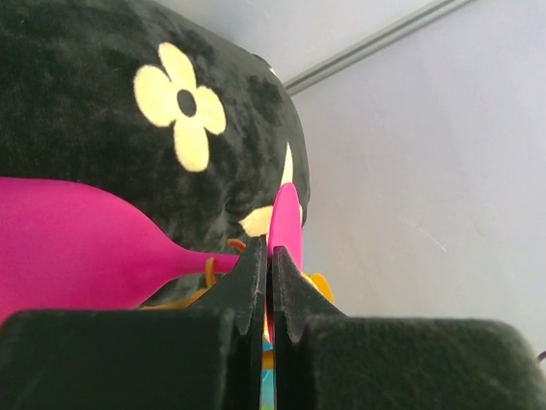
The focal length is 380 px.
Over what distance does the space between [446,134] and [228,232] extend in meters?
0.561

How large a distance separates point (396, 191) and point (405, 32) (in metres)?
0.335

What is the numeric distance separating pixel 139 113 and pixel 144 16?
4.25 inches

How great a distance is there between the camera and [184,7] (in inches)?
20.96

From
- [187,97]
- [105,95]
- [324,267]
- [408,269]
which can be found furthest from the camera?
[324,267]

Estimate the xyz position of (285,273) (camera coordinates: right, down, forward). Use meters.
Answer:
(0.003, 0.019, 0.107)

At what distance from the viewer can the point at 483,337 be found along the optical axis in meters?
0.033

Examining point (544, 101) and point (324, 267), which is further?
point (324, 267)

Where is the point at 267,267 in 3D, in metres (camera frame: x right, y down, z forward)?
(-0.002, 0.019, 0.117)

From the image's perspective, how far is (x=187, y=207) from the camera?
0.334 metres

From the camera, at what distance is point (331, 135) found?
2.947ft

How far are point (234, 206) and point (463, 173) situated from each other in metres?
0.563

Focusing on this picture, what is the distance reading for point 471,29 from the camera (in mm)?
733

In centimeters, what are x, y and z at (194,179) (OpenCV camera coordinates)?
(-6.9, -2.2, 33.2)

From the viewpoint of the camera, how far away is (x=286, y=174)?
48.3 cm

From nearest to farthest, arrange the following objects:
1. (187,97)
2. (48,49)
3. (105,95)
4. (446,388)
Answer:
(446,388)
(48,49)
(105,95)
(187,97)

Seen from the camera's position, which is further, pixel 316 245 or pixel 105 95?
pixel 316 245

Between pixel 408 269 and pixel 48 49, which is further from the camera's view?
pixel 408 269

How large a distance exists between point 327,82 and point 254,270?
2.792ft

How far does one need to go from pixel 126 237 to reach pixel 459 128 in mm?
759

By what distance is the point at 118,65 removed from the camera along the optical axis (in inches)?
10.98

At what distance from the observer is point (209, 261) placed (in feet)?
0.545

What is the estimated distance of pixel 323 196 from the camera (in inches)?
36.30
